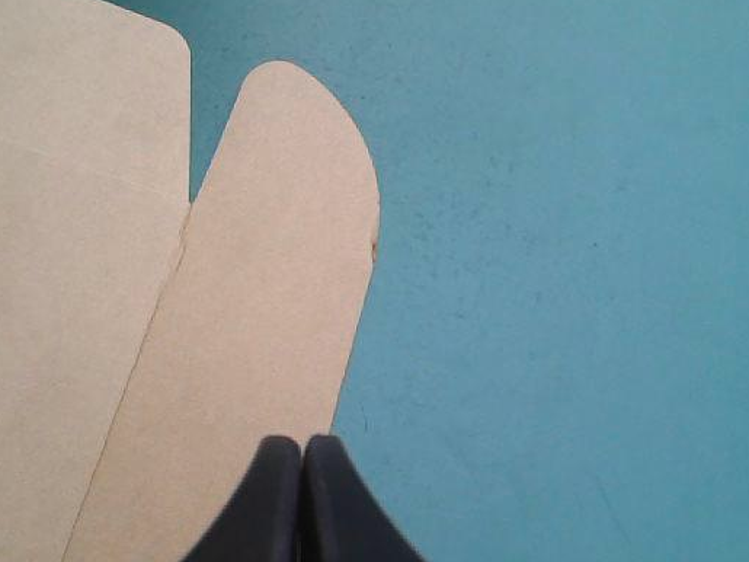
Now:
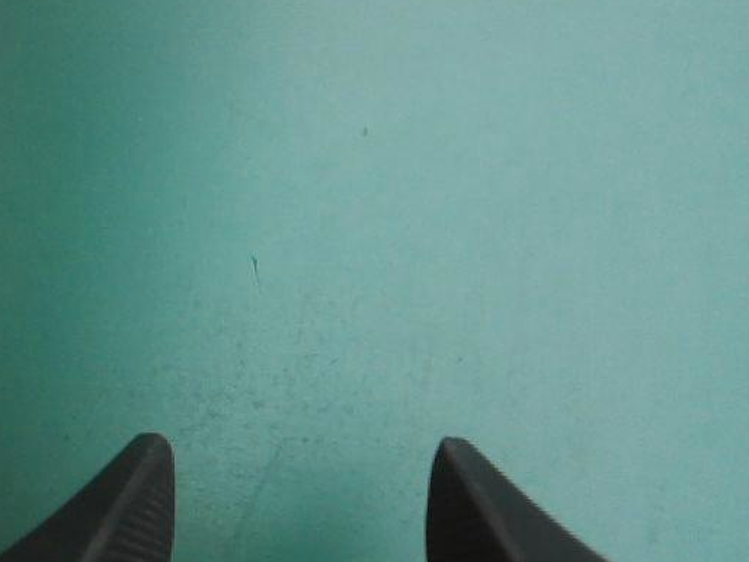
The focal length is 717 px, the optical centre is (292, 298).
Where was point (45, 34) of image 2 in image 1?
out of view
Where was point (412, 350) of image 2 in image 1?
[453, 42]
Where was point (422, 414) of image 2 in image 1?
[458, 86]
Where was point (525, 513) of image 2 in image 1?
on the gripper
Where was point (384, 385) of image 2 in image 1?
[429, 63]
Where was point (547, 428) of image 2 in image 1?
[554, 105]
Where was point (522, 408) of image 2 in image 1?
[536, 90]
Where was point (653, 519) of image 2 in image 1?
[629, 172]
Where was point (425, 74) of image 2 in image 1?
out of view
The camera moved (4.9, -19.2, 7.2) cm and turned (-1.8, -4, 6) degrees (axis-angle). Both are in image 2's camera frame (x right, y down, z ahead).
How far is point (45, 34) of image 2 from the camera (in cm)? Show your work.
Same point in image 1: out of view, so can't triangulate
Estimated depth ≈ 38.2 cm
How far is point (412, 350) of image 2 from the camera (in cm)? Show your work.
Same point in image 1: (453, 42)
Lens distortion: small
Corrected for the turn = (453, 42) rotated by (1.8, 4, -6) degrees = (479, -7)
Disparity in y = -7 − 350 = -357 px
Pixels from centre = -7 − 298 = -305 px
Depth = (focal length × move down − pixels from centre × move ahead) / disparity = (717 × (-19.2) − (-305) × 7.2) / (-357) = (-13766.4 − (-2196)) / (-357) = -11570.4 / (-357) = 32.4 cm
